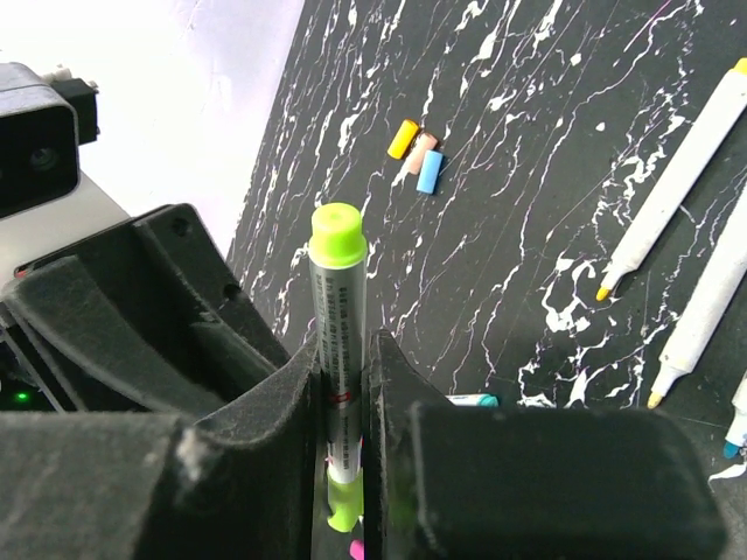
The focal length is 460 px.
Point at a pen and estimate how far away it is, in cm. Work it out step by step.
Position in the image: (727, 102)
Endpoints: (662, 173), (689, 191)
Size in the image = √((689 − 662)² + (191 − 173)²) = 32 px
True size ≈ 1.3 cm
Distance from the camera = focal length × true size / size in the image = 460 × 1.3 / 32 = 18.7 cm
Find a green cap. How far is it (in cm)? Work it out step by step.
Position in the image: (339, 242)
Endpoints: (337, 203), (337, 267)
Size in the image = 267 − 203 = 64 px
True size ≈ 1.2 cm
Distance from the camera = focal length × true size / size in the image = 460 × 1.2 / 64 = 8.6 cm
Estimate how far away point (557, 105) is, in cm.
26.2
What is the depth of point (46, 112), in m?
0.143
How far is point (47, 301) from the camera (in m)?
0.141
